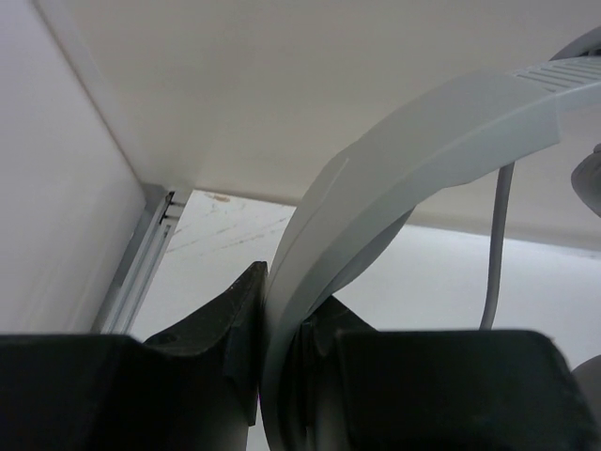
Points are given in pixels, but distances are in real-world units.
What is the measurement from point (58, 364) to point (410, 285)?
557 millimetres

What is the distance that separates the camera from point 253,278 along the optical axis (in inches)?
4.67

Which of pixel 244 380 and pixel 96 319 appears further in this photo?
pixel 96 319

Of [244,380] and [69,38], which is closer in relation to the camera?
[244,380]

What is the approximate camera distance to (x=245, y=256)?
58.5 cm

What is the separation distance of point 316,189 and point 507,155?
1.72 inches

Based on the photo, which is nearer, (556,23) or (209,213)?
(556,23)

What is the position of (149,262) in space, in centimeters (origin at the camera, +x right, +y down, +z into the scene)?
(-25.3, 5.3, 60.6)

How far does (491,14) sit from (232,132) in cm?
33.7

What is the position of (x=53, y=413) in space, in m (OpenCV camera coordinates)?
(-0.020, 0.015, 0.029)

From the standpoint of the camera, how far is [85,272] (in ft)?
1.889

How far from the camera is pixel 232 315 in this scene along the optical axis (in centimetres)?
8.9

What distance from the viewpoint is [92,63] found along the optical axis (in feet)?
1.531

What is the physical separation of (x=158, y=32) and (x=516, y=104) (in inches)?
17.41

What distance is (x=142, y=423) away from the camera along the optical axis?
0.036 metres

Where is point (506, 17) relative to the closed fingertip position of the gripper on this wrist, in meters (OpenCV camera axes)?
(0.186, -0.205, 0.171)

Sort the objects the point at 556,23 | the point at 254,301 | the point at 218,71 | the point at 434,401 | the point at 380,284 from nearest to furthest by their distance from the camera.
the point at 434,401
the point at 254,301
the point at 556,23
the point at 218,71
the point at 380,284

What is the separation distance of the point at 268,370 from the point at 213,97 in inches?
17.49

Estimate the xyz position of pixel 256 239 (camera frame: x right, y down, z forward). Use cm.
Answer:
(-7.5, 1.4, 60.0)

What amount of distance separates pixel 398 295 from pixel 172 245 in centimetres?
36.7

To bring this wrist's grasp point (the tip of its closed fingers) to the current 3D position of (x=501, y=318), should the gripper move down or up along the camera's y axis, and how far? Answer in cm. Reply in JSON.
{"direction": "down", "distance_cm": 11.0}

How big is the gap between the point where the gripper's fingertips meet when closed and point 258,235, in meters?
0.459

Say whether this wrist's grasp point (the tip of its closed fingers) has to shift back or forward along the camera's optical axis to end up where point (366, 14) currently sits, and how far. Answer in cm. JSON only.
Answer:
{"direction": "forward", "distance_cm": 19.4}

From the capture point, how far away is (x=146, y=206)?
70.0cm

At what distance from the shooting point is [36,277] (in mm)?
481

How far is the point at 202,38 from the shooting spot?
1.320 ft

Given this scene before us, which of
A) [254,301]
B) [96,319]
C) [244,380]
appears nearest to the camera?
[244,380]
